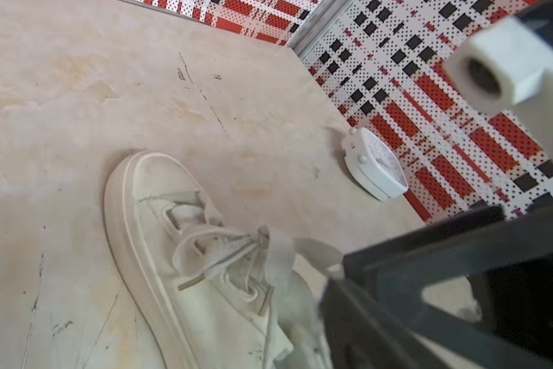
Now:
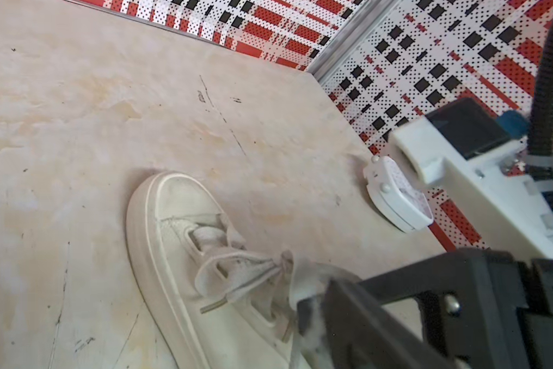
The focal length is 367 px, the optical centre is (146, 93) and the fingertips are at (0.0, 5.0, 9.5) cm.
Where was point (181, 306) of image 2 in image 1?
[159, 284]
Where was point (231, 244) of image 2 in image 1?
[208, 221]
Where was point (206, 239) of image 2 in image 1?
[184, 217]
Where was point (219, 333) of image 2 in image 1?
[196, 309]
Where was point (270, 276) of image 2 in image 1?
[247, 251]
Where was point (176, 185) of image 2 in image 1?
[154, 164]
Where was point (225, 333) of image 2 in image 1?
[202, 309]
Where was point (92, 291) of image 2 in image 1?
[69, 275]
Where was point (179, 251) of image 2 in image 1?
[157, 230]
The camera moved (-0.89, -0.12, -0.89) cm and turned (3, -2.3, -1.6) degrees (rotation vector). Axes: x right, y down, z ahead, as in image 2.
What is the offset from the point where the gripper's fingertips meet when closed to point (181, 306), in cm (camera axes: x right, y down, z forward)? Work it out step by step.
In image 1: (159, 284)
Lens distortion: small
Without the rotation = (159, 284) rotated by (-3, 2.3, 1.6) degrees = (169, 310)
Disparity in x = 169 − 181 = -12 px
Pixels from centre = 169 − 146 = 23 px
Depth = (focal length × move right − pixels from centre × move ahead) ÷ disparity = (367 × (-0.89) − 23 × (-0.89)) ÷ (-12) = (-326.63 − (-20.47)) ÷ (-12) = -306.16 ÷ (-12) = 25.5 cm
Right of the camera ≈ 2.4 cm
Down from the camera ≈ 13.8 cm
From the fingertips = (right, down, depth) − fingertips = (2.4, 13.8, 25.5) − (0.0, 5.0, 9.5) = (2.4, 8.8, 16.0) cm
Between the fingers? no
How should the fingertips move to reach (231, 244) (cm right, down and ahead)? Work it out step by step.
In image 1: (208, 221)
Lens distortion: small, but non-square pixels can throw off triangulation
Estimated depth ≈ 28.5 cm
Right of the camera ≈ 6.5 cm
Down from the camera ≈ 10.9 cm
From the fingertips = (right, down, depth) − fingertips = (6.5, 10.9, 28.5) − (0.0, 5.0, 9.5) = (6.5, 5.9, 19.0) cm
Between the fingers? no
